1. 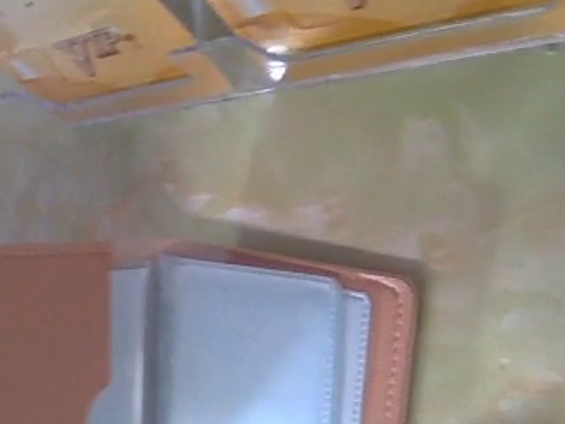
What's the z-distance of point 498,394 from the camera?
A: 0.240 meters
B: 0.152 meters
B: 0.152 meters
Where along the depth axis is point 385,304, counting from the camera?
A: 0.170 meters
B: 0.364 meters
A: 0.170 meters
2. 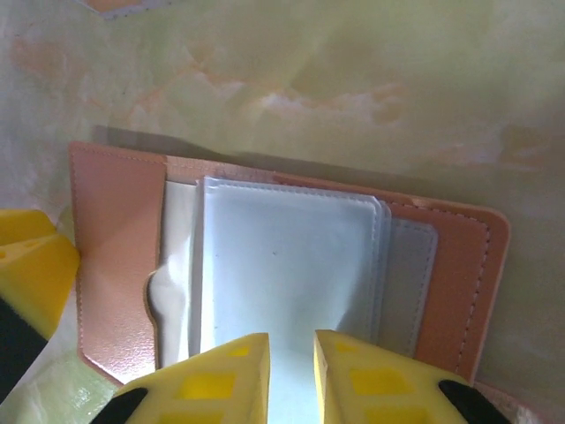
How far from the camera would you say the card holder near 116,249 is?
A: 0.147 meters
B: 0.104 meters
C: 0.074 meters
A: 0.147 meters
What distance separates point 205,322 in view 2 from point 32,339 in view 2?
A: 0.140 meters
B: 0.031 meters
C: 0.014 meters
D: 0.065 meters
D: 0.065 meters
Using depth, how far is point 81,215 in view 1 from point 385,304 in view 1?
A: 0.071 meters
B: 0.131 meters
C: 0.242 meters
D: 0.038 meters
B: 0.131 meters
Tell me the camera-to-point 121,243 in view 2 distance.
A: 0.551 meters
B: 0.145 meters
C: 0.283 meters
B: 0.145 meters
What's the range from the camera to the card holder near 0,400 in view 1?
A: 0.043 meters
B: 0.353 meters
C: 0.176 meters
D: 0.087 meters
C: 0.176 meters
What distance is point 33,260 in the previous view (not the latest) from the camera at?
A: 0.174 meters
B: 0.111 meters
A: 0.174 meters
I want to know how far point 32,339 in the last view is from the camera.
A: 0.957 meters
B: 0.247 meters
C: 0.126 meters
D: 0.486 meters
C: 0.126 meters
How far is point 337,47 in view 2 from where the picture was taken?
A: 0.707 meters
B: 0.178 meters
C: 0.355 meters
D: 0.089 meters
D: 0.089 meters
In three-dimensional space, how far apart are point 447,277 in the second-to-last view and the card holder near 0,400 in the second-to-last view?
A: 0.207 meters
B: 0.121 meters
B: 0.121 meters
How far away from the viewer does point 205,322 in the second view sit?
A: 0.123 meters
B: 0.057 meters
A: 0.123 meters
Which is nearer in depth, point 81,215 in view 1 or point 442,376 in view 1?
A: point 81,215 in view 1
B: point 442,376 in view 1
B: point 442,376 in view 1
